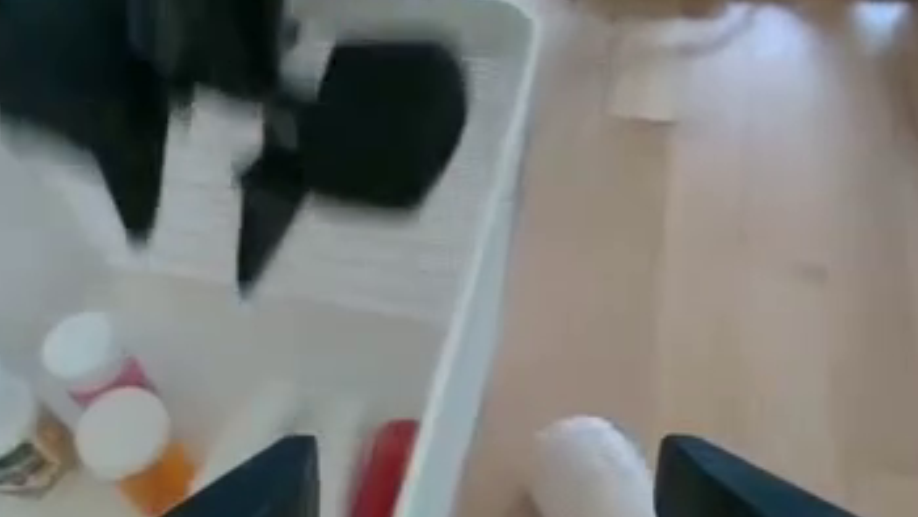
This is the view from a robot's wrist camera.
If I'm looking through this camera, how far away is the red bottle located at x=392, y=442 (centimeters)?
44.7 centimeters or so.
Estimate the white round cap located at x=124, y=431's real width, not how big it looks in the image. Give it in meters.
Approximately 0.046 meters.
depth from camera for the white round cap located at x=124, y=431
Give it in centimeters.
Its depth is about 42.1 centimeters.
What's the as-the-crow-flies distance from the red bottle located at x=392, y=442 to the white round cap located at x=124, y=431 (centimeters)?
I'd say 13.6 centimeters.
